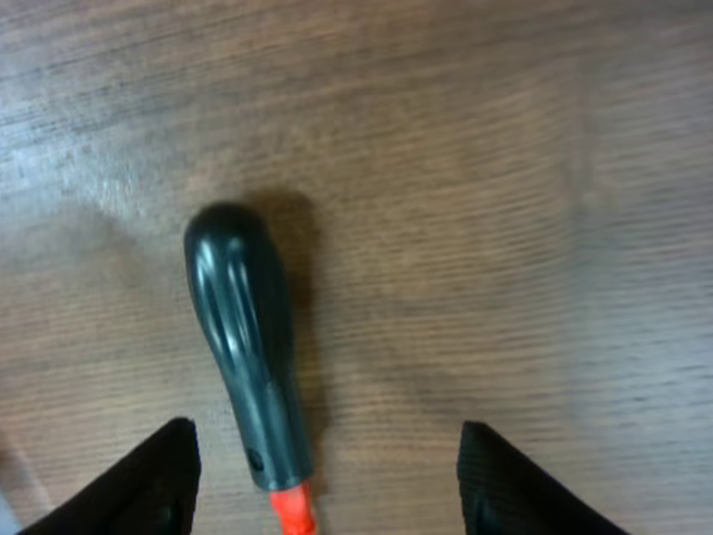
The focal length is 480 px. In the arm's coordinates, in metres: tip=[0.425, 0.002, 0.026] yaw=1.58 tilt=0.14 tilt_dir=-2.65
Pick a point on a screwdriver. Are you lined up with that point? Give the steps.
Screwdriver: at (233, 262)
Going straight down, the gripper lands at: (339, 352)
Gap right in the picture ≈ -0.023 m
Gap up in the picture ≈ 0.030 m
Picture right, in the arm's axes = (cos(yaw), sin(yaw)) = (cos(1.58), sin(1.58)) = (-0.009, 1.000)
Picture up, in the arm's axes = (-sin(yaw), cos(yaw)) = (-1.000, -0.009)
Move = gap right × picture right + gap up × picture up = -0.023 × (-0.009, 1.000) + 0.030 × (-1.000, -0.009) = (-0.030, -0.023) m
Goal = tip + move = (0.425, 0.002) + (-0.030, -0.023) = (0.395, -0.021) m
Distance to move = √((-0.030)² + (-0.023)²) = 0.038 m
Lined up (within 0.02 m)? 0.038 ≥ 0.02, so no
